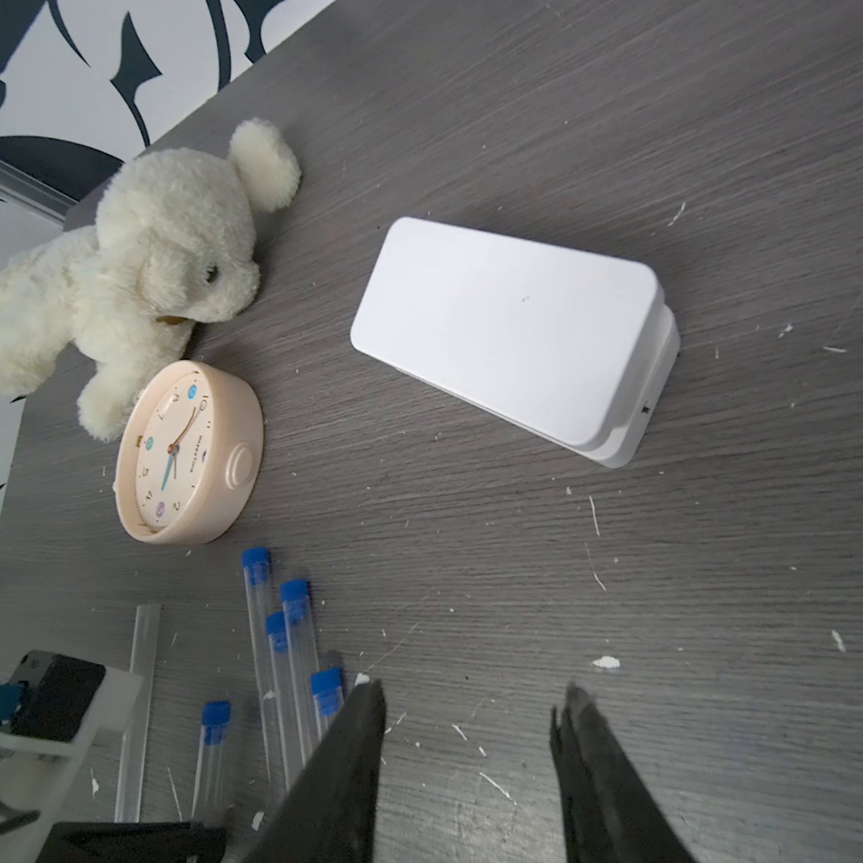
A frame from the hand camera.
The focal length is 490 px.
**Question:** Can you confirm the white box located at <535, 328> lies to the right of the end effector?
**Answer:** yes

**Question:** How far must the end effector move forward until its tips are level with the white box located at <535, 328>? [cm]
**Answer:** 12.5 centimetres

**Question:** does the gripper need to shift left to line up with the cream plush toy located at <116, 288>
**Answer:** yes

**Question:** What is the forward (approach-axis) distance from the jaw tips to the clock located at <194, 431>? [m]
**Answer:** 0.242 metres

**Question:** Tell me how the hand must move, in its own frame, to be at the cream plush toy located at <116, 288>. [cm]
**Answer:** left by 23.4 centimetres / up by 2.3 centimetres / forward by 24.9 centimetres

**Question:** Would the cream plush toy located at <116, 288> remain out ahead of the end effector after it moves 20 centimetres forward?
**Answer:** yes

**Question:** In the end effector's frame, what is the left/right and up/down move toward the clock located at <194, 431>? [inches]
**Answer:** left by 8.1 inches / down by 2.7 inches

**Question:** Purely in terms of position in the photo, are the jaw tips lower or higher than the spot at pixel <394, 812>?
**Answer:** higher

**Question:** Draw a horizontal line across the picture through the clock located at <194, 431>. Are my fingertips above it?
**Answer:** no

